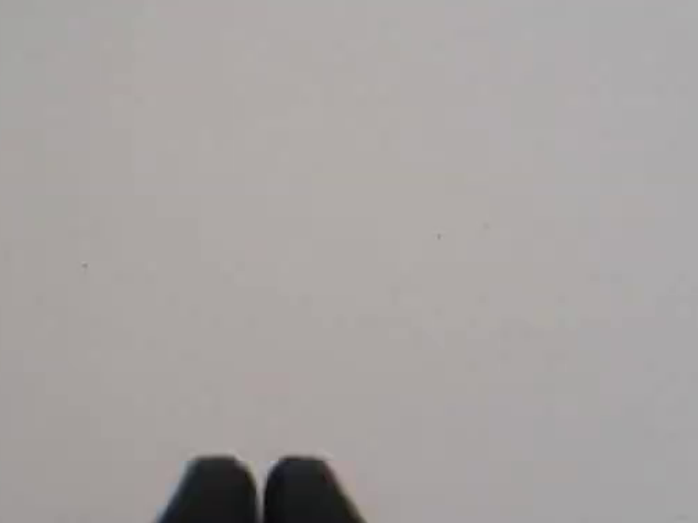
Query: whats closer to the camera the surface at (x=119, y=187) or the surface at (x=467, y=4)
Result: the surface at (x=119, y=187)
Query: What's the distance to the surface at (x=233, y=50) from the camera position?
Result: 59.4 centimetres
Query: I want to know how far the surface at (x=248, y=371) is from the camera.
Result: 39.7 centimetres
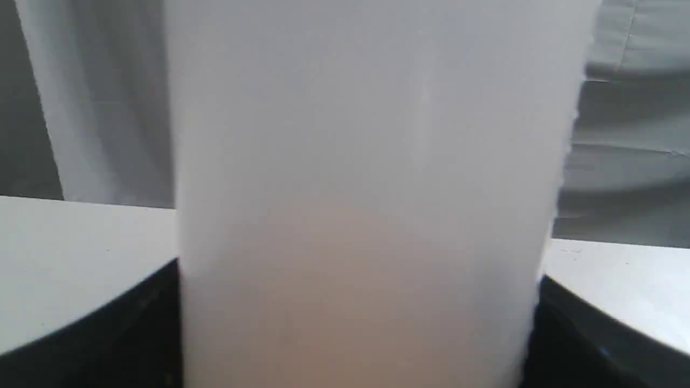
Query: whats closer to the camera the surface at (x=140, y=71) or the surface at (x=635, y=84)
Result: the surface at (x=140, y=71)
Query: What's the distance to the surface at (x=82, y=155) from the camera position?
Result: 92.2 centimetres
Query: I want to know how far the surface at (x=663, y=52) is from the camera.
Result: 104.5 centimetres
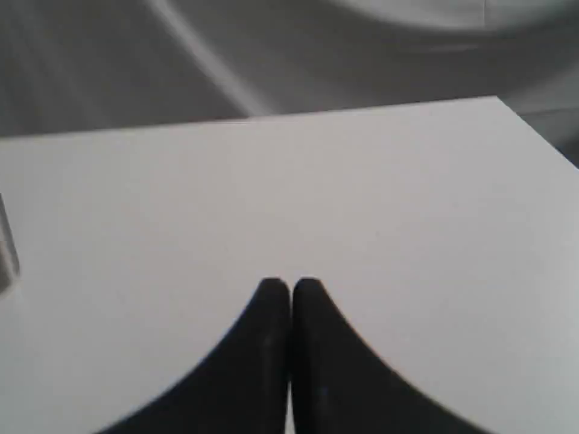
Query: whats closer to the camera the surface at (x=544, y=211) or the surface at (x=360, y=276)
Result: the surface at (x=360, y=276)
Query: What's the distance to the surface at (x=540, y=283) from the camera position?
Result: 39.9 centimetres
Query: I want to know how far the surface at (x=196, y=132) is from the camera.
Result: 62.3 centimetres
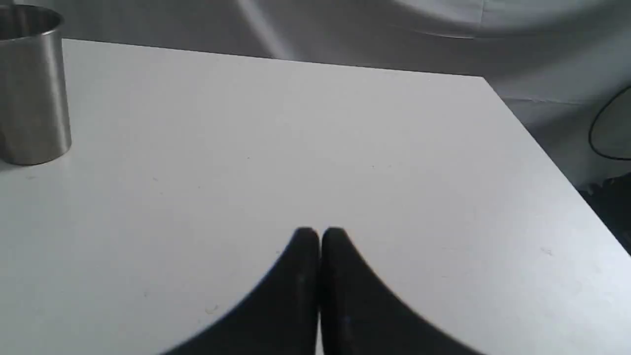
Query: whats closer to the camera the surface at (x=233, y=26) or the surface at (x=601, y=296)
Result: the surface at (x=601, y=296)
Query: What's the distance to the surface at (x=320, y=169) from the camera position?
Result: 45.1 centimetres
Query: I want to know how far the surface at (x=56, y=255) is from the camera.
Result: 31.2 centimetres
